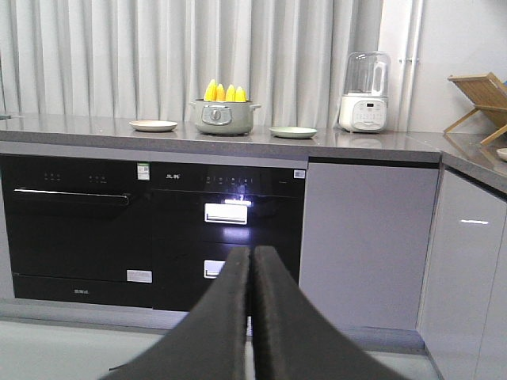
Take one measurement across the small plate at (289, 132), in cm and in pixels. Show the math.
True size: about 17.6 cm
Opposite edges: (272, 132), (316, 132)
Apparent size = 316 - 272 = 44 px
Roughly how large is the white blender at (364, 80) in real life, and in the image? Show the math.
True size: about 35.9 cm
Opposite edges: (361, 131), (367, 52)
Apparent size = sqrt((367 - 361)^2 + (131 - 52)^2) = 79 px
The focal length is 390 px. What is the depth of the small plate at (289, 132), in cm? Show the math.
Distance = focal length * true size / apparent size = 390 * 17.6 / 44 = 156.0 cm
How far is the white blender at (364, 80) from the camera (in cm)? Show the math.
Distance = focal length * true size / apparent size = 390 * 35.9 / 79 = 177.2 cm
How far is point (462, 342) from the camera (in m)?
1.196
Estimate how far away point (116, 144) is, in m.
1.493
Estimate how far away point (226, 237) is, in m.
1.545
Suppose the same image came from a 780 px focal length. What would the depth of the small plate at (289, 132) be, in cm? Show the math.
Distance = focal length * true size / apparent size = 780 * 17.6 / 44 = 312.0 cm
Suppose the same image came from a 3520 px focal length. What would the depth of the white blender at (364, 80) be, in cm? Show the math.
Distance = focal length * true size / apparent size = 3520 * 35.9 / 79 = 1599.6 cm
